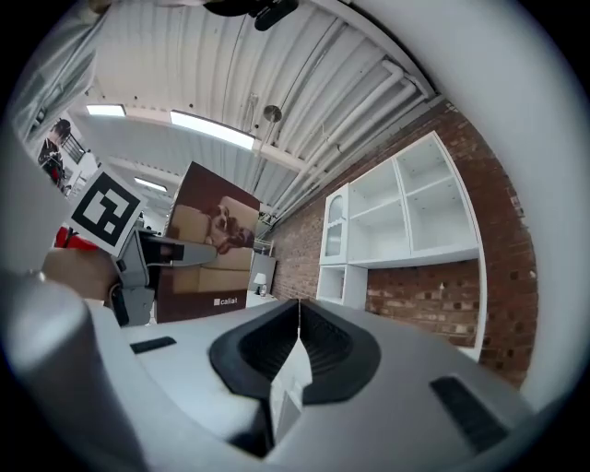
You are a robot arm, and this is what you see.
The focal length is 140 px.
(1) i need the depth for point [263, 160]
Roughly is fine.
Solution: Roughly 225 cm
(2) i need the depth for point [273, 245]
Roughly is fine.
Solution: Roughly 382 cm
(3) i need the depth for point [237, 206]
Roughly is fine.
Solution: Roughly 23 cm
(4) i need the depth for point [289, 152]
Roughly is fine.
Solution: Roughly 203 cm
